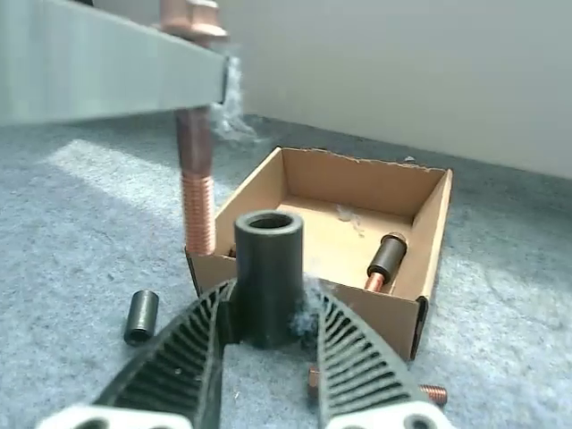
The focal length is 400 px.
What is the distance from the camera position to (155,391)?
3.19 inches

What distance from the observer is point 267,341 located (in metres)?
0.110

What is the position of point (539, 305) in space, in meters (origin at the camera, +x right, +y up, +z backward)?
(0.163, -0.061, -0.272)

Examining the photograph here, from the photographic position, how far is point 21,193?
1.396ft

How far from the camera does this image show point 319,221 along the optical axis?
1.161ft

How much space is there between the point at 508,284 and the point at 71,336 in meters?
0.302

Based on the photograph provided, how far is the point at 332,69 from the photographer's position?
0.485 m

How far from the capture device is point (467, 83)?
412 mm

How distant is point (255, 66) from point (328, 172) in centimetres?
25.8

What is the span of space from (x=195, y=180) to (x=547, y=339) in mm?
242

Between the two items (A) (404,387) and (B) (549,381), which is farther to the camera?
(B) (549,381)

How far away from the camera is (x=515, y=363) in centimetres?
23.7

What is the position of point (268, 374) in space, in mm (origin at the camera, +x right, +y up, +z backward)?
(-16, -94, -237)

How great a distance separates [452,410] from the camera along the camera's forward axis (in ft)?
0.707

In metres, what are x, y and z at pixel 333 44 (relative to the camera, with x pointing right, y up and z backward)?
(0.043, 0.198, -0.468)

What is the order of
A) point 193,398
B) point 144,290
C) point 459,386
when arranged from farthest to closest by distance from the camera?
point 144,290 → point 459,386 → point 193,398

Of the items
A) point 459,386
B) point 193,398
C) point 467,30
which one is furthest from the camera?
point 467,30

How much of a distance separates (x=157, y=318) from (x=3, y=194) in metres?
0.278

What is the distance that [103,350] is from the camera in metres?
0.256

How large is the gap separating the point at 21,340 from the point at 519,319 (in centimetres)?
32.7

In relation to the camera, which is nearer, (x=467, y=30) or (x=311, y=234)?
(x=311, y=234)

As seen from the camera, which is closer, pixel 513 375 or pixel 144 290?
pixel 513 375
